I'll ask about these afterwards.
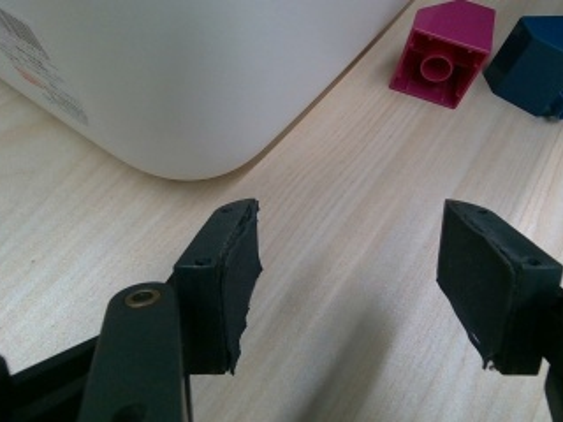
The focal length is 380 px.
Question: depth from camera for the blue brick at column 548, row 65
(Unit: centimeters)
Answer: approximately 15.0cm

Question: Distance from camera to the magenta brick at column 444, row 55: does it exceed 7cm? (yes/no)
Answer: yes

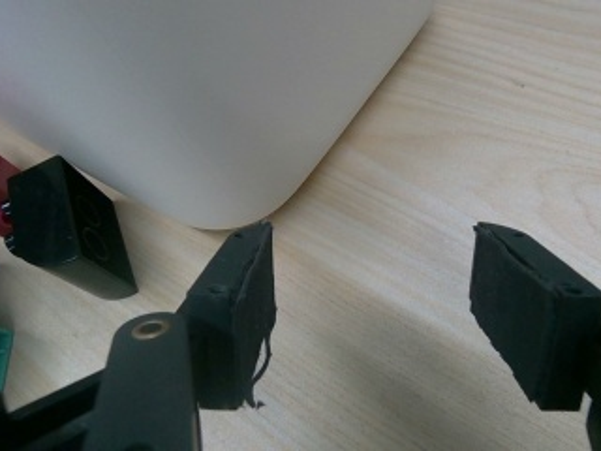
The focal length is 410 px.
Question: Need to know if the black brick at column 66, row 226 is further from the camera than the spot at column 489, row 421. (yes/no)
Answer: yes

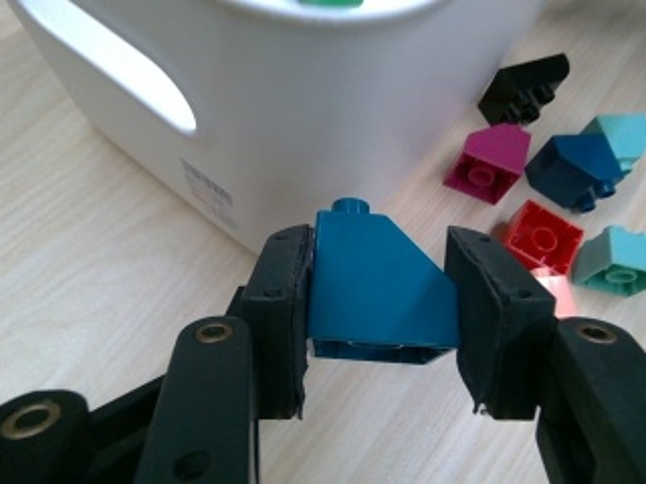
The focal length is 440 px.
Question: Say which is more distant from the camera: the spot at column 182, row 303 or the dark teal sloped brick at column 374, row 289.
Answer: the spot at column 182, row 303

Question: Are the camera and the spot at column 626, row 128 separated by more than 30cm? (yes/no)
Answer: no

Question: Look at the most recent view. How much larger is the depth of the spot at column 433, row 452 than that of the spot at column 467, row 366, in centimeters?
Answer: approximately 9.9cm

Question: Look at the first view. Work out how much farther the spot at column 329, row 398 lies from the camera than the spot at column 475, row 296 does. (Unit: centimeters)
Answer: approximately 4.3cm

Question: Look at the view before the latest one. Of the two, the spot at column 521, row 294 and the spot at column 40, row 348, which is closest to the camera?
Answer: the spot at column 521, row 294

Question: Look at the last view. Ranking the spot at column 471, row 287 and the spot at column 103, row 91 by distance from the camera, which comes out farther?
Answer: the spot at column 103, row 91

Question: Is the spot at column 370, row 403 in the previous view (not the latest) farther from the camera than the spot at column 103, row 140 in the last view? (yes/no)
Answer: no

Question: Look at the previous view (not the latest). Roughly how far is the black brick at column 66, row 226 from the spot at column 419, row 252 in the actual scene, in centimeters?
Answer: approximately 11.5cm

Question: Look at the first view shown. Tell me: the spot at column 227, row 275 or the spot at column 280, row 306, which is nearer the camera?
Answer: the spot at column 227, row 275

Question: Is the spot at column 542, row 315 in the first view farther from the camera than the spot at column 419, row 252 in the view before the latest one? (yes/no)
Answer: no

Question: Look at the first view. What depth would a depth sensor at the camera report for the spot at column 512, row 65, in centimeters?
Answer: approximately 15.9cm

